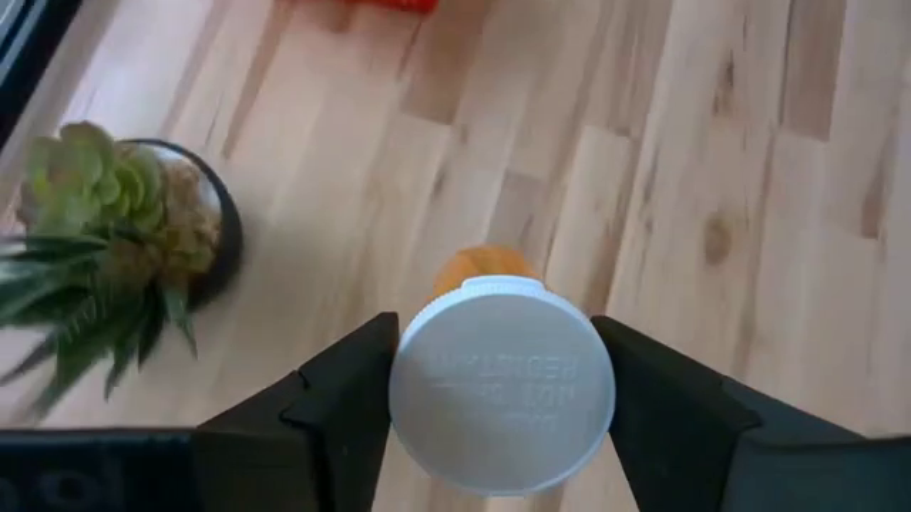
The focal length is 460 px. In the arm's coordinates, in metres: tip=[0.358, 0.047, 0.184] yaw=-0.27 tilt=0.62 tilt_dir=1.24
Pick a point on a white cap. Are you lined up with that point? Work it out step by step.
White cap: pixel (504, 393)
Where the gripper would land if lowered vertically: (501, 340)
Error right in the picture ≈ -0.002 m
Error up in the picture ≈ -0.012 m
Picture right, in the arm's axes = (cos(yaw), sin(yaw)) = (cos(-0.27), sin(-0.27)) = (0.964, -0.267)
Picture up, in the arm's axes = (-sin(yaw), cos(yaw)) = (0.267, 0.964)
Move = error right * picture right + error up * picture up = -0.002 * (0.964, -0.267) + (-0.012) * (0.267, 0.964) = (-0.005, -0.011) m
Target = tip + move = (0.358, 0.047) + (-0.005, -0.011) = (0.353, 0.036) m
Length of the move = sqrt((-0.005)^2 + (-0.011)^2) = 0.012 m
Lined up (within 0.02 m)? 0.012 < 0.02, so yes
